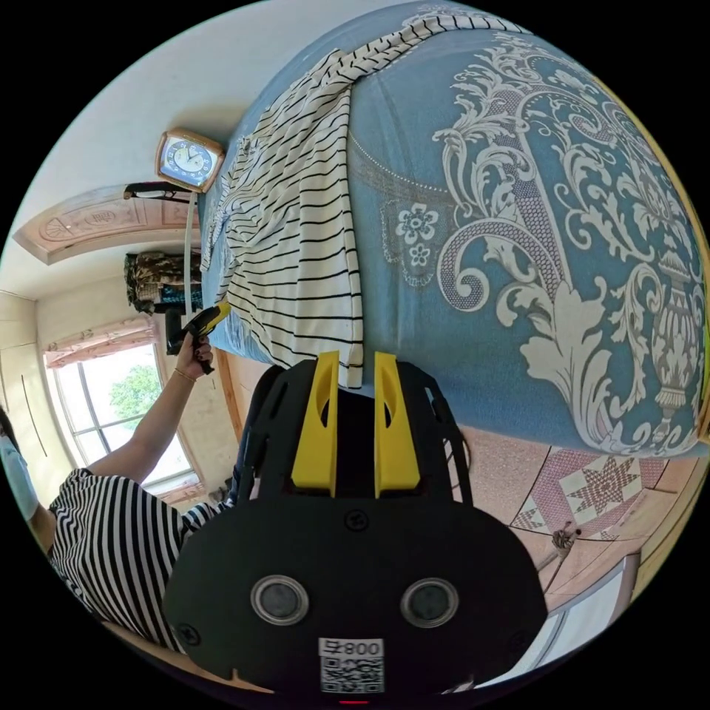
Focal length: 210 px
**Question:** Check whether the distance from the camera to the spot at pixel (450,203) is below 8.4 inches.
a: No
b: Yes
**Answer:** b

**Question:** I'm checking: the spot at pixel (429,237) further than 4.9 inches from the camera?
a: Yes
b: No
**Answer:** a

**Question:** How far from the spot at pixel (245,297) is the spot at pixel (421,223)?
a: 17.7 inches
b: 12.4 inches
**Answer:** a

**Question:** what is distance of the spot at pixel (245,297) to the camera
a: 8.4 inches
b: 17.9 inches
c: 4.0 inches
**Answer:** b

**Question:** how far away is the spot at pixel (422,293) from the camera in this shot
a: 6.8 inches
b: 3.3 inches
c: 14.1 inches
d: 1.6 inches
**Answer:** a

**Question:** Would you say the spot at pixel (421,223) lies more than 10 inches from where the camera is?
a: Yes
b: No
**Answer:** b

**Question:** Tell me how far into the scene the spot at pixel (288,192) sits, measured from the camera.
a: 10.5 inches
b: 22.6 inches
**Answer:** a

